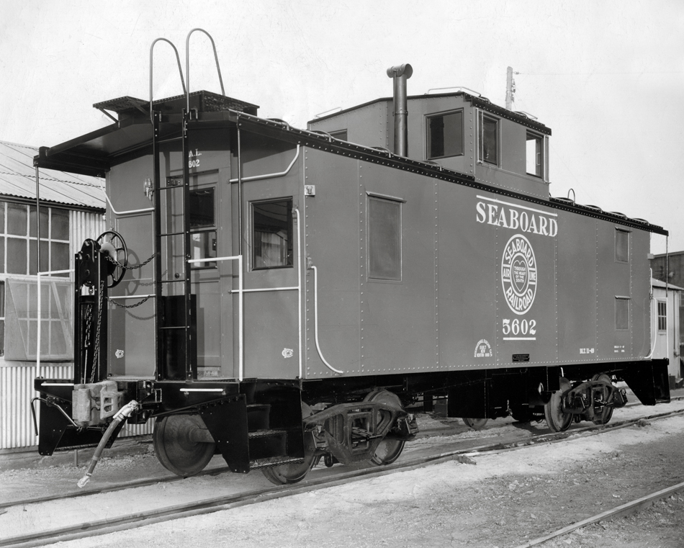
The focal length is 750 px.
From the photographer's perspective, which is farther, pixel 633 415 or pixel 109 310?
pixel 633 415

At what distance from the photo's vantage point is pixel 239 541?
5.72 meters

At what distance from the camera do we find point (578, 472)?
886 centimetres

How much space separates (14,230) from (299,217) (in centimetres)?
491

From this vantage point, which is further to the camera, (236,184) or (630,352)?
(630,352)

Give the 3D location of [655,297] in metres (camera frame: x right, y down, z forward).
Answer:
(10.30, 0.76, 24.60)

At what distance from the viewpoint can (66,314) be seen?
33.1ft

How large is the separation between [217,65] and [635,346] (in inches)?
366

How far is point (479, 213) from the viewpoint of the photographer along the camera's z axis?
9652 mm

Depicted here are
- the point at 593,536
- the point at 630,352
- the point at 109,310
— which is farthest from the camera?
the point at 630,352

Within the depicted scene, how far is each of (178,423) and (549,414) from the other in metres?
6.30

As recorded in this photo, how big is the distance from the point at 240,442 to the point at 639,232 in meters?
9.84

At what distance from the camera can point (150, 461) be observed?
958 centimetres

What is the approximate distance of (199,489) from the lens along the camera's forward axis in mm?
7741

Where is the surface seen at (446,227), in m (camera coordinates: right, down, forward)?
(1.26, -0.56, 9.05)

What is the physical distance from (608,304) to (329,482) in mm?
6958

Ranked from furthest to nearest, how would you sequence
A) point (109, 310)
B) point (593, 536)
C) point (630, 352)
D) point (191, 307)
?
point (630, 352)
point (109, 310)
point (191, 307)
point (593, 536)

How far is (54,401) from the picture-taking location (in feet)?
25.5

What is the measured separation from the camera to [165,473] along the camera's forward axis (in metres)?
8.68

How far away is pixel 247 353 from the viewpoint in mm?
7432

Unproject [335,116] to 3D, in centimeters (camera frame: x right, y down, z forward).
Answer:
(-9, -230, 1094)

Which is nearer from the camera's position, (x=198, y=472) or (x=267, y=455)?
(x=267, y=455)

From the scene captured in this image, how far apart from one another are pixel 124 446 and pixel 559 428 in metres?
6.70
